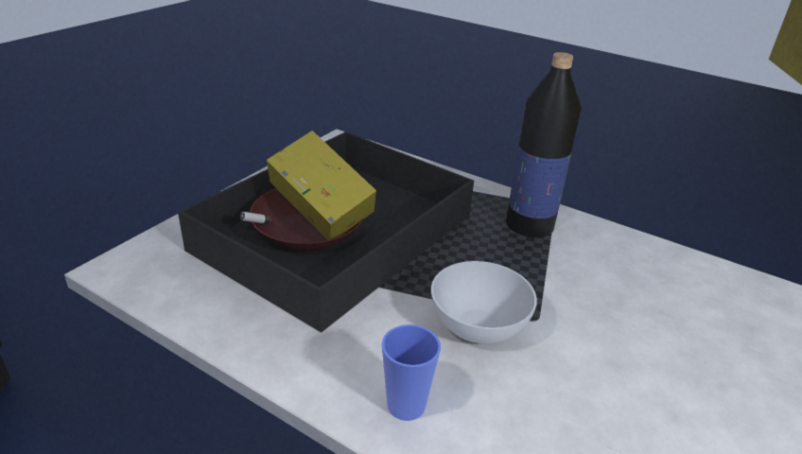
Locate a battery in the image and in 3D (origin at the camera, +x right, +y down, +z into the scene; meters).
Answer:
(255, 218), at (-0.233, -0.014, 0.985)

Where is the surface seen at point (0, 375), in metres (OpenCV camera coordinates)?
(-1.230, 0.457, 1.887)

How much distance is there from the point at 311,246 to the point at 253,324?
15.6 cm

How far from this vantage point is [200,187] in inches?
117.29

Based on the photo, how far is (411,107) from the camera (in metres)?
3.939

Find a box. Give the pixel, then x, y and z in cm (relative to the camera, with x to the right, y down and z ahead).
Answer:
(322, 185), at (-12.5, -6.5, 97.1)

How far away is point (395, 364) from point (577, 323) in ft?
1.136

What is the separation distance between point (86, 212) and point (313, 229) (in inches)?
83.16

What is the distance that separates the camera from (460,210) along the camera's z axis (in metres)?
1.089

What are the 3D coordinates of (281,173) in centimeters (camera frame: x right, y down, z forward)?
(-19.0, -8.5, 97.6)

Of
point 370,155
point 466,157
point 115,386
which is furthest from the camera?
point 466,157

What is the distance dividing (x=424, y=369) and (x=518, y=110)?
3.507 meters

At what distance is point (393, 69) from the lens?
4.513m

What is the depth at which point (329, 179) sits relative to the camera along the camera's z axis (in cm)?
97.9

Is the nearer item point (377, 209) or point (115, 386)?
point (377, 209)

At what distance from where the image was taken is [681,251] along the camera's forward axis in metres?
1.073

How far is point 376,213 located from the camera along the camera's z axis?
111.8 cm

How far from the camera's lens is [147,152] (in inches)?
127.95

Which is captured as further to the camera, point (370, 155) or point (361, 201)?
point (370, 155)
